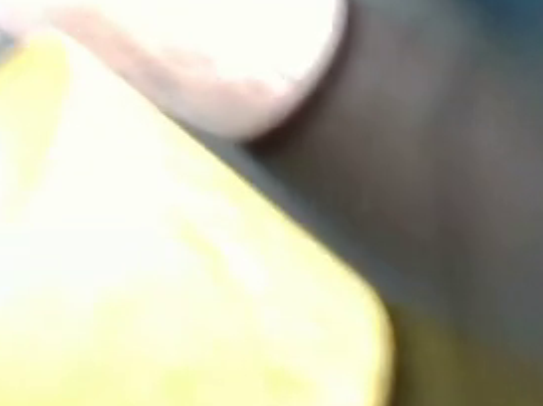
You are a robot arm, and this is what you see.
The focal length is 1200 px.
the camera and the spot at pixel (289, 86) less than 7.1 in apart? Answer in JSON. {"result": false}
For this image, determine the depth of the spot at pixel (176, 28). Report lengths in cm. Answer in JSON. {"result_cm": 31.7}
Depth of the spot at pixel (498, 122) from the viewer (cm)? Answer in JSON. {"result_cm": 25.3}
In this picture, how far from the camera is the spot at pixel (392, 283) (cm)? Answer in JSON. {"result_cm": 25.5}
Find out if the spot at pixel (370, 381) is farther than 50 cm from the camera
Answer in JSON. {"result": false}
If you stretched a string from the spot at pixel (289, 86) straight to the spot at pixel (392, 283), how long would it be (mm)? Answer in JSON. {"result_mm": 96}
